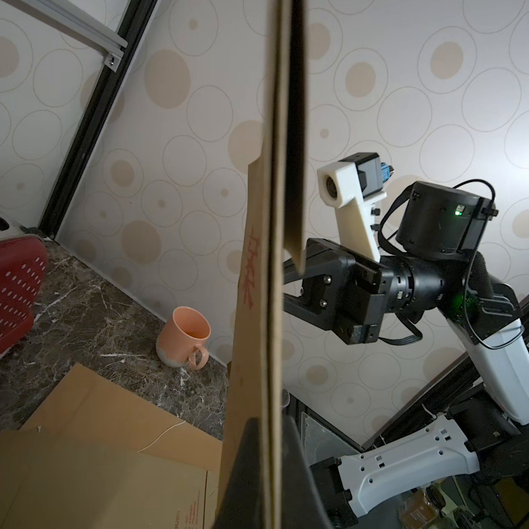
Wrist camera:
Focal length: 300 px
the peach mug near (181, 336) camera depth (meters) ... 0.59
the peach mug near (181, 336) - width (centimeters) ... 10
